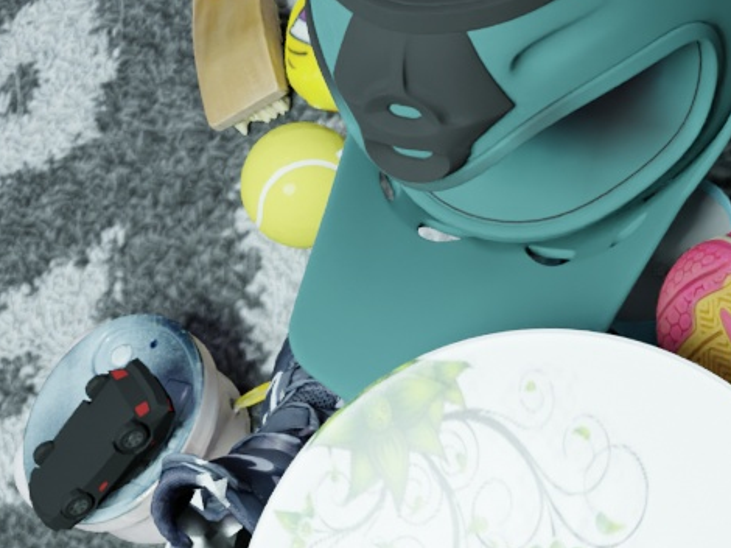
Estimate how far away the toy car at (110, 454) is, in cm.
68.9
